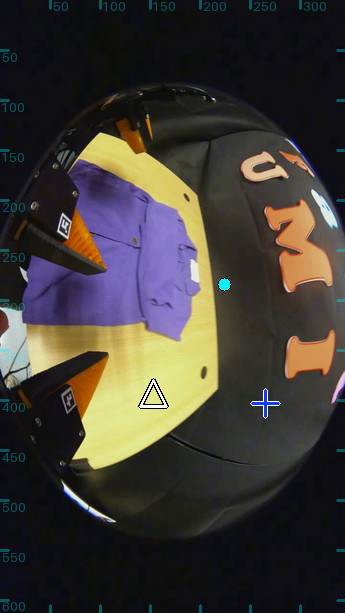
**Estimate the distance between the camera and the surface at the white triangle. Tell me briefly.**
Depth: 35.8cm.

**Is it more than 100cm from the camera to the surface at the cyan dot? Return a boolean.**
False

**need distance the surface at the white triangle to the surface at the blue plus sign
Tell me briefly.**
Straight line: 51.7cm.

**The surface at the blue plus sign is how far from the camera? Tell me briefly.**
That's 40.5cm.

